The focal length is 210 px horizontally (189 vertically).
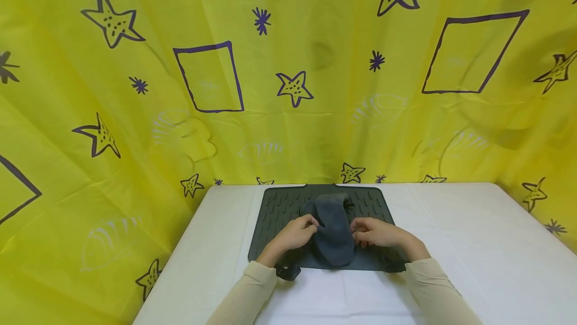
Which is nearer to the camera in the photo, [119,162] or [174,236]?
[119,162]

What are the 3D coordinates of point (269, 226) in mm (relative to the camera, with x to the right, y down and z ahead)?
(-45, 211, 635)

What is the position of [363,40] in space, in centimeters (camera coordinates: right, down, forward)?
(17.3, -29.9, 46.6)

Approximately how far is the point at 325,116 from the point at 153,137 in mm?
493

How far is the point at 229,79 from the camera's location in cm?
52.2

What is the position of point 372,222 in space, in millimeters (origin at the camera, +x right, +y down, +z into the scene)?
(205, 155, 500)

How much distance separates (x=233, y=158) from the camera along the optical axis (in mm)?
719

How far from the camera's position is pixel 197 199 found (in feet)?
2.67

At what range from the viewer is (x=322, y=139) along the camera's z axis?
2.144ft

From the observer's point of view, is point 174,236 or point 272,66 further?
point 174,236

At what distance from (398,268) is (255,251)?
33.8 centimetres

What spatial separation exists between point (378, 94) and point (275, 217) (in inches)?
19.08

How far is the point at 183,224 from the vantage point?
0.68 m

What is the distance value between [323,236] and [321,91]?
0.41 m

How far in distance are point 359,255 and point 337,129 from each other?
1.236 feet

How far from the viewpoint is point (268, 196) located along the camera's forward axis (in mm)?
743

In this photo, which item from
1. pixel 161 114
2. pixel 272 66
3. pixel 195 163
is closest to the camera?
pixel 272 66

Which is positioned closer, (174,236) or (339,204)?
(339,204)

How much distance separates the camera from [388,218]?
2.026 ft

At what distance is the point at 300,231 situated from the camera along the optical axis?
48.3 cm

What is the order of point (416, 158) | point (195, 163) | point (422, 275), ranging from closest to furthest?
point (422, 275) → point (416, 158) → point (195, 163)

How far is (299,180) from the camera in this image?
778mm

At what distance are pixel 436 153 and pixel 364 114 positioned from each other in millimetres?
283
